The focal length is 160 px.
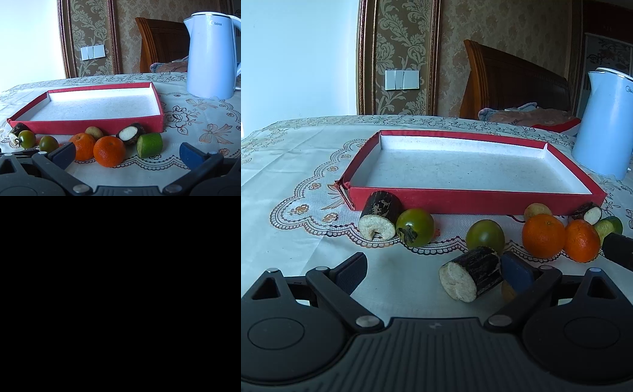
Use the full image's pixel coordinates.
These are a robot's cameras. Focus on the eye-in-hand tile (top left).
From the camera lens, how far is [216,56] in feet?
1.08

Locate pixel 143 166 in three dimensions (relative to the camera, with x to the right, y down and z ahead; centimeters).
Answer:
(2.9, 8.9, 18.8)

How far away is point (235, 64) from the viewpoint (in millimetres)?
340

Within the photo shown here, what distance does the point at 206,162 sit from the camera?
71mm

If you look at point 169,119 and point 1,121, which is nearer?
point 169,119

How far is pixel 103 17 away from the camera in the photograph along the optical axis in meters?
1.01

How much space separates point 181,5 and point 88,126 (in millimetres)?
1788

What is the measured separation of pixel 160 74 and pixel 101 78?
25.0cm

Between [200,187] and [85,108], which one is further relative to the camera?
[85,108]

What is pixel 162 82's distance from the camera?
514 mm

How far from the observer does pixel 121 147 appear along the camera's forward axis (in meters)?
0.19

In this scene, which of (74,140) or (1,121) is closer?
(74,140)

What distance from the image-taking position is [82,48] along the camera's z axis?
98.9 centimetres

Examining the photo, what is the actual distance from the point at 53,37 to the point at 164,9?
1.09 m

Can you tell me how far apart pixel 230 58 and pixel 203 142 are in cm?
25.6

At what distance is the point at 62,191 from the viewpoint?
51mm

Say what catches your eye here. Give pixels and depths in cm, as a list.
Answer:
- light blue electric kettle (214, 55): 33.1 cm
- empty red tray (93, 108): 36.8 cm

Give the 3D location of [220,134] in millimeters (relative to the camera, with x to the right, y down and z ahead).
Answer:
(165, 60, 217)
